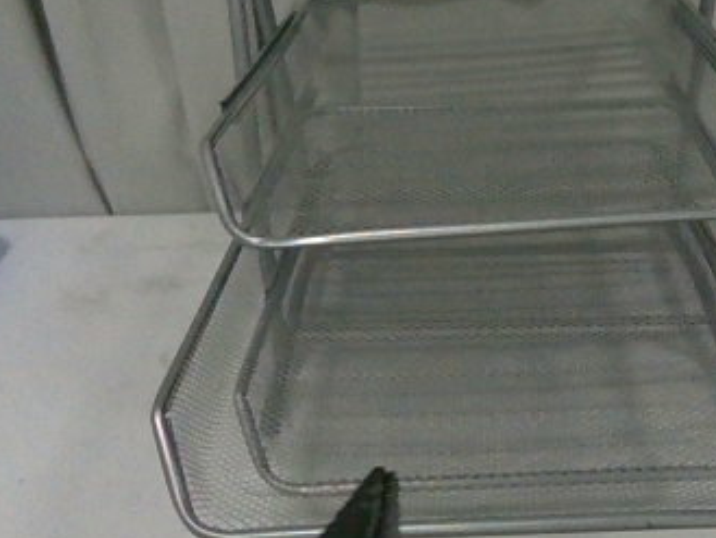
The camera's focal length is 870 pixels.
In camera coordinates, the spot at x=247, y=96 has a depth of 0.462m.
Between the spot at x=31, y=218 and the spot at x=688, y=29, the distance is 0.574m.
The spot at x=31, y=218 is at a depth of 0.801m.
